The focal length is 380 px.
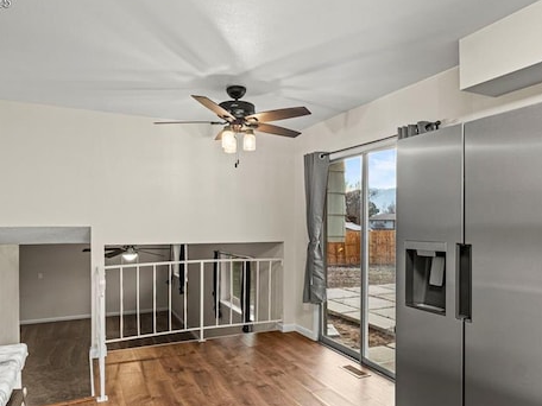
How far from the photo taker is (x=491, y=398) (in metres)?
1.71

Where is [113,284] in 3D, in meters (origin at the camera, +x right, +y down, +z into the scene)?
(-3.55, 1.84, 8.29)

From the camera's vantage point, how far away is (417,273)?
2213 millimetres

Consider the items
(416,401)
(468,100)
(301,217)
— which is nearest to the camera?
(416,401)

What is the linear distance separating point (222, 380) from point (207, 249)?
151 inches

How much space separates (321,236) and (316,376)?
158 cm

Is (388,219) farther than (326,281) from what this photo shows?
No

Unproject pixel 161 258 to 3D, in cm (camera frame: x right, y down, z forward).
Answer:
(-270, 136, 912)

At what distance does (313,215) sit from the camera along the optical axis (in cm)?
451

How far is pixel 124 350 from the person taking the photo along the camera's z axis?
4.15m

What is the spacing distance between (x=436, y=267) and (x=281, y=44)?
1.68 m

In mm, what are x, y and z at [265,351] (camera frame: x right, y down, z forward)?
(-67, 1687, 4242)

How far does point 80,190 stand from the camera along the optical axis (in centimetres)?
395

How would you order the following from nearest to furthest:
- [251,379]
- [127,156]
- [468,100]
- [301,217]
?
1. [468,100]
2. [251,379]
3. [127,156]
4. [301,217]

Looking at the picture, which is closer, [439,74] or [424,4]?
[424,4]

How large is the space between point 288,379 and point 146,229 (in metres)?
2.21

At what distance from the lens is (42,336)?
6459 millimetres

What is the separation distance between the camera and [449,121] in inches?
122

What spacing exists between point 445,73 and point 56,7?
272cm

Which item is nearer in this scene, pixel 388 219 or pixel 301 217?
pixel 388 219

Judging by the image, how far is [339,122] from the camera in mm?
4342

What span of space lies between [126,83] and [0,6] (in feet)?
4.05

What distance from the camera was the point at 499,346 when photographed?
67.1 inches
